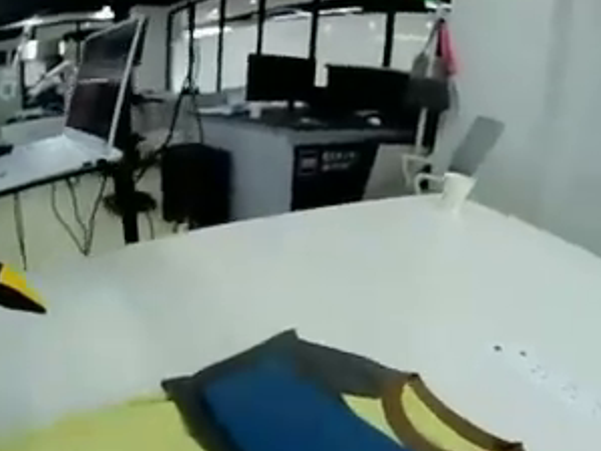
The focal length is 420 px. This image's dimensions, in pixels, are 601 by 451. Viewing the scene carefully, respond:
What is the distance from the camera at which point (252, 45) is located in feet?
17.10

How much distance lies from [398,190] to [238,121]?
3.476ft

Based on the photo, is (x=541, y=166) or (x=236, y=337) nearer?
(x=236, y=337)

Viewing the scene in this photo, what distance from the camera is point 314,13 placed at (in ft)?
14.19

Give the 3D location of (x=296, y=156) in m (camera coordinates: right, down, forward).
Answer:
(-0.018, -0.376, 2.283)

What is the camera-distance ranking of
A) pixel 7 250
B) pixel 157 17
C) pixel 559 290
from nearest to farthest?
pixel 559 290 → pixel 7 250 → pixel 157 17

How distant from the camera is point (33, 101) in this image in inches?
150.44

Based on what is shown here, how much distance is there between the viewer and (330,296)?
520 millimetres

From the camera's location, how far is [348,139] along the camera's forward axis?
7.970ft

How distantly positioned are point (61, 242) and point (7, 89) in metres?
4.41

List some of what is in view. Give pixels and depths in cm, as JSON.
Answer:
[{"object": "power strip", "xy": [577, 393], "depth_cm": 36.6}]

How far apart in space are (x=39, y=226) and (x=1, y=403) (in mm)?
2978

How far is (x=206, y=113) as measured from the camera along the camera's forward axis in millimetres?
2818

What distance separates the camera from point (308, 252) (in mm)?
648

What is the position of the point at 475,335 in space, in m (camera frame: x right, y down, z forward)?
(0.209, 0.122, 0.463)

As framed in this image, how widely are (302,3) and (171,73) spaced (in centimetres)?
277.5

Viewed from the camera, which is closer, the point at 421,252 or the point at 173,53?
the point at 421,252

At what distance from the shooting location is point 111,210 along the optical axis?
3103 millimetres
